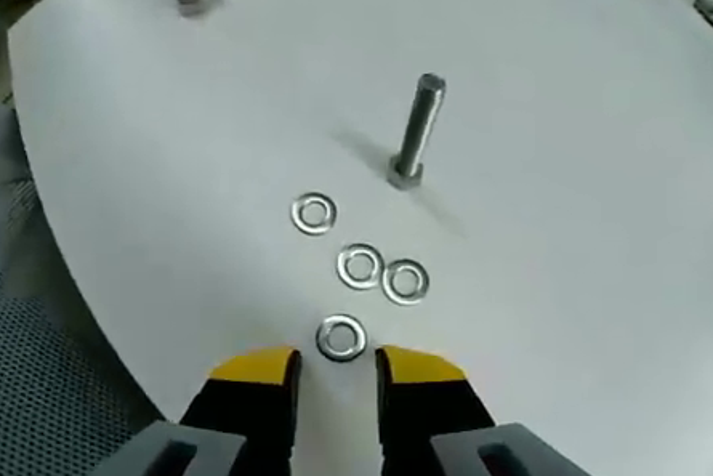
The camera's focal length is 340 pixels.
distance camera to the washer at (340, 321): 5.2in.
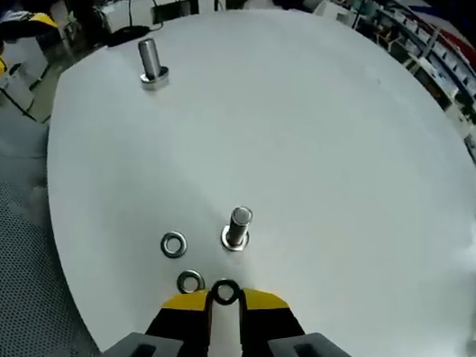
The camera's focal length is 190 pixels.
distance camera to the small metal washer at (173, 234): 5.4in.
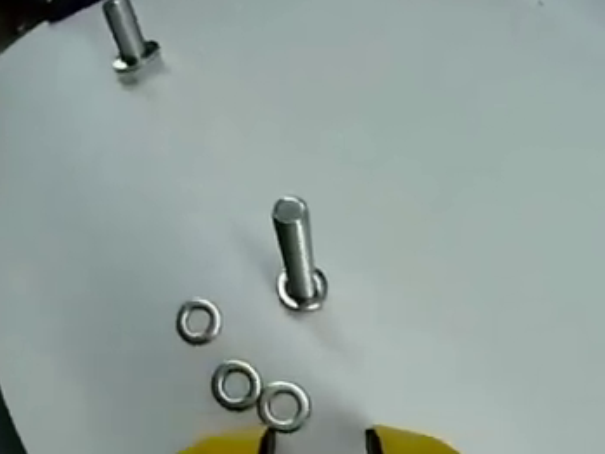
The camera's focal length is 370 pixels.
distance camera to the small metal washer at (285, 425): 5.0in.
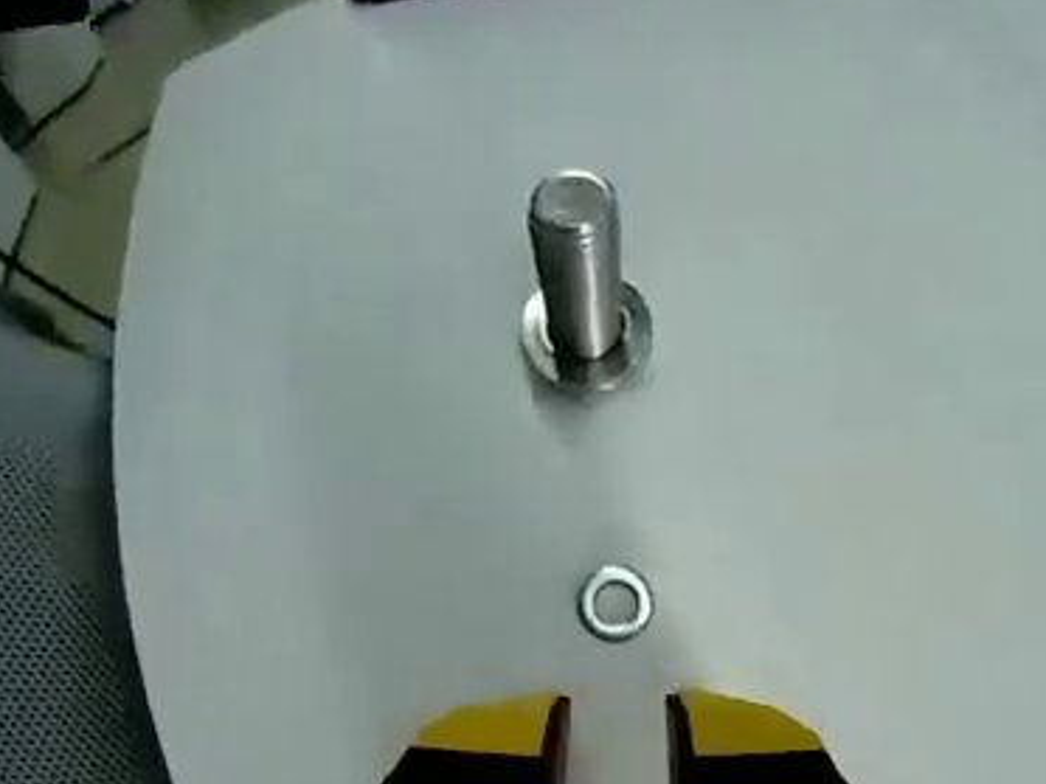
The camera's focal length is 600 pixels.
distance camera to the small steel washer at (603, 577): 6.0in.
